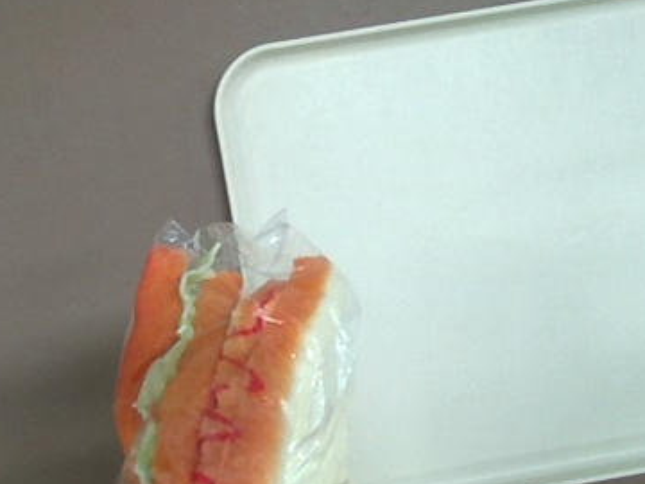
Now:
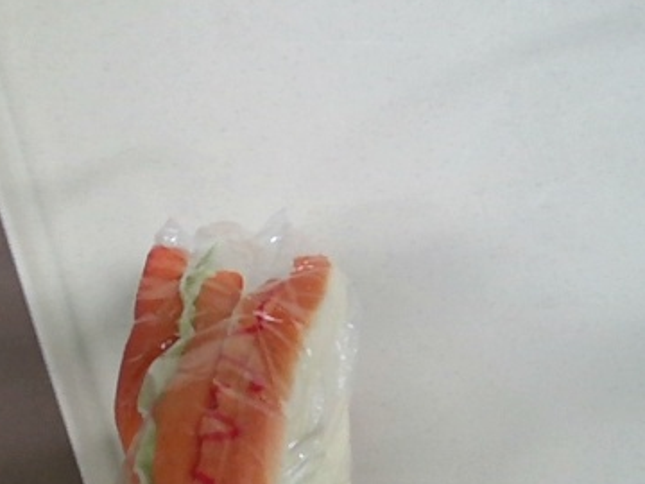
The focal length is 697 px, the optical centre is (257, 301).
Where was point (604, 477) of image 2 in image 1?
[607, 428]
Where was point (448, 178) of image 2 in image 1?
[518, 223]
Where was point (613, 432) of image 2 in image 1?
[614, 397]
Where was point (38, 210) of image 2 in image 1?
[253, 224]
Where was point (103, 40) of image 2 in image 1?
[308, 118]
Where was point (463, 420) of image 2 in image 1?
[518, 383]
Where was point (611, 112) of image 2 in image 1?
[620, 189]
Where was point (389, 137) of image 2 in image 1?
[483, 194]
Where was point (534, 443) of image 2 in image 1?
[563, 401]
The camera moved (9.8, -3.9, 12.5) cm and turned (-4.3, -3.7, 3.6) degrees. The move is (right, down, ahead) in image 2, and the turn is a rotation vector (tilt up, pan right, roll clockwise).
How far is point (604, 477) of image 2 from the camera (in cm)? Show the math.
In image 1: (607, 428)
Lens distortion: small
With the camera's turn undone = (607, 428) rotated by (4.3, 3.7, -3.6) degrees = (667, 354)
Parallax in y = 354 - 477 = -123 px
Pixels from centre = 354 - 301 = 53 px
Depth = (focal length * move down - pixels from centre * move ahead) / parallax = (697 * (-3.9) - 53 * 12.5) / (-123) = (-2718.3 - 662.5) / (-123) = -3380.8 / (-123) = 27.5 cm
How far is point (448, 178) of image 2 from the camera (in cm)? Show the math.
In image 1: (518, 223)
Lens distortion: small
With the camera's turn undone = (518, 223) rotated by (4.3, 3.7, -3.6) degrees = (567, 148)
Parallax in x = 567 - 448 = 119 px
Pixels from centre = 567 - 257 = 310 px
Depth = (focal length * move right - pixels from centre * move ahead) / parallax = (697 * 9.8 - 310 * 12.5) / 119 = (6830.6 - 3875) / 119 = 2955.6 / 119 = 24.8 cm
